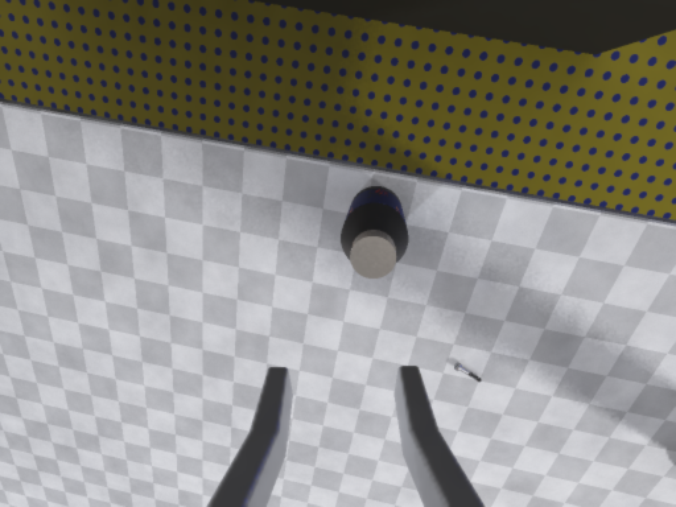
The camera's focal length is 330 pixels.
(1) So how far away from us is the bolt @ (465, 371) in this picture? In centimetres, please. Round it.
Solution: 37
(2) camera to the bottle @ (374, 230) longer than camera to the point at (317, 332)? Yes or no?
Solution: no
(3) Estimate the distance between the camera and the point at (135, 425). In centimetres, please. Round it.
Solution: 48
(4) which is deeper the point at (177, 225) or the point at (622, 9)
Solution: point at (622, 9)
